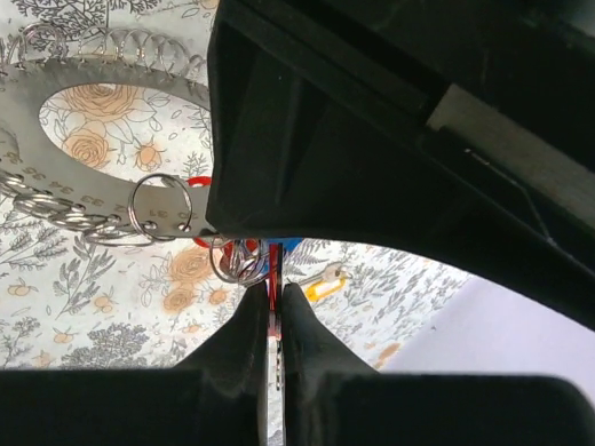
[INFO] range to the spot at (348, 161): 10.2 centimeters
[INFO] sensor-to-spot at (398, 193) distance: 9.6 centimeters
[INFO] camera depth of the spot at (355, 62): 7.6 centimeters
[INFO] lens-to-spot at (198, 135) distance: 29.6 centimeters
